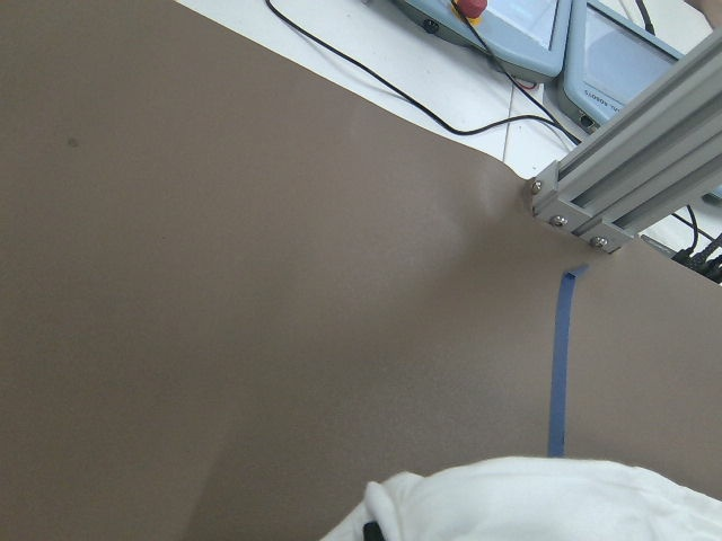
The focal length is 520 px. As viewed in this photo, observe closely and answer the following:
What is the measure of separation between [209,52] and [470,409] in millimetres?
240

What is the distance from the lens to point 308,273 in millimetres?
259

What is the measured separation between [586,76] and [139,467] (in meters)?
0.618

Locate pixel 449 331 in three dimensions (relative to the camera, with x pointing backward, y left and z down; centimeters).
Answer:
(-27.6, -4.6, 3.1)

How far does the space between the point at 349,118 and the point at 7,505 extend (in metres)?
0.247

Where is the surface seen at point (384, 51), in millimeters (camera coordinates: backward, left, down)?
(-534, -23, -227)

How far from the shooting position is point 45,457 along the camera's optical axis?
7.32 inches

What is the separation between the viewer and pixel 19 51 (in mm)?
249

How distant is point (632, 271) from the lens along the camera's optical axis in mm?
357

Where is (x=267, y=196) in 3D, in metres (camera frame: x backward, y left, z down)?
(-0.268, 0.048, -0.039)

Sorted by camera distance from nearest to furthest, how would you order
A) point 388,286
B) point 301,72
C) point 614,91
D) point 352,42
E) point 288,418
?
point 288,418 < point 388,286 < point 301,72 < point 352,42 < point 614,91

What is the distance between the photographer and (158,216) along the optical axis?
241 mm

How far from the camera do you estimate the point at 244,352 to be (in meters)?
0.229

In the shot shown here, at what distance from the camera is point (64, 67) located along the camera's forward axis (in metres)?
0.254

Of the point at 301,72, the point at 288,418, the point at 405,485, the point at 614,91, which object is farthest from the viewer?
the point at 614,91

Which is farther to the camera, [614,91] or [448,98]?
[614,91]

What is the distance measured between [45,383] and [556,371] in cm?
24.8

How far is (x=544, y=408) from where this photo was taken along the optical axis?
280mm

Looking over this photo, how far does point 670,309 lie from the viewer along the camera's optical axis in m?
0.357

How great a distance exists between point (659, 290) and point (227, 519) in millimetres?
313

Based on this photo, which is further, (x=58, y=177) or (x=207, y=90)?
(x=207, y=90)

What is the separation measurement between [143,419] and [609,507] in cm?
20.6

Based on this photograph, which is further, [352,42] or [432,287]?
[352,42]
